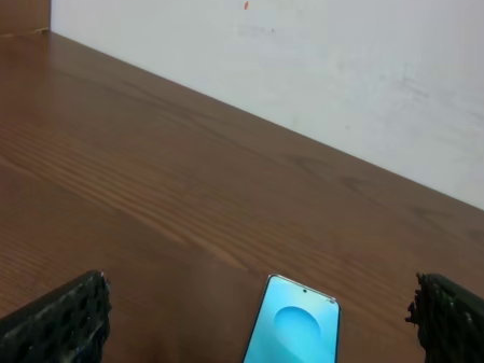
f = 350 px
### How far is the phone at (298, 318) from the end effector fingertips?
approximately 21.5 centimetres

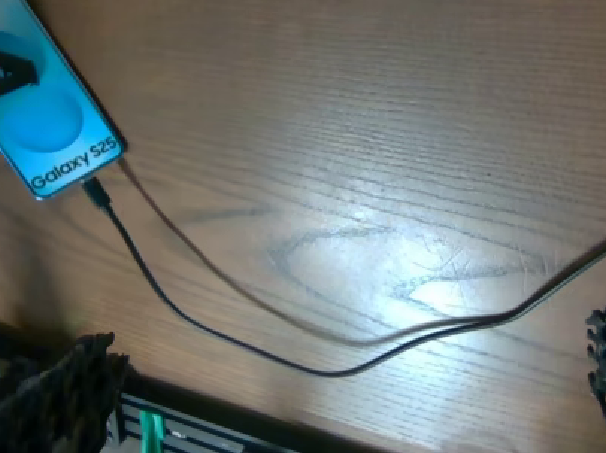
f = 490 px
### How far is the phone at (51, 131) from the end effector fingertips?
approximately 33.3 centimetres

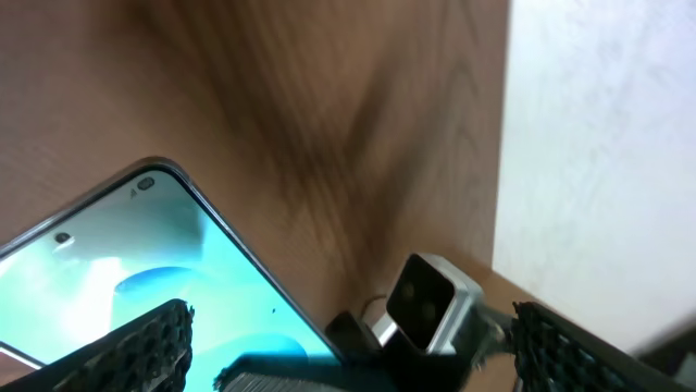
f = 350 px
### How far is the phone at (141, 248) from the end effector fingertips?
approximately 6.3 centimetres

